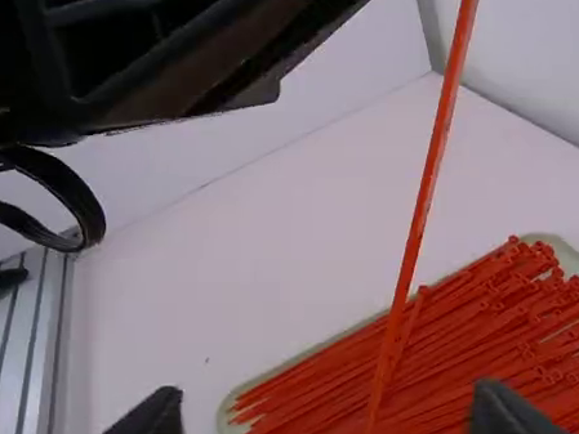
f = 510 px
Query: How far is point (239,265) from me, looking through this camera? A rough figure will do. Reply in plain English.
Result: Point (239,265) is at a depth of 64 centimeters.
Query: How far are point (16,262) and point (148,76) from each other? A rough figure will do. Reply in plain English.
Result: Point (16,262) and point (148,76) sit about 80 centimeters from each other.
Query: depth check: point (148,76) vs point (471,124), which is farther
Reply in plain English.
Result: Looking at point (148,76) and point (471,124), the one further back is point (471,124).
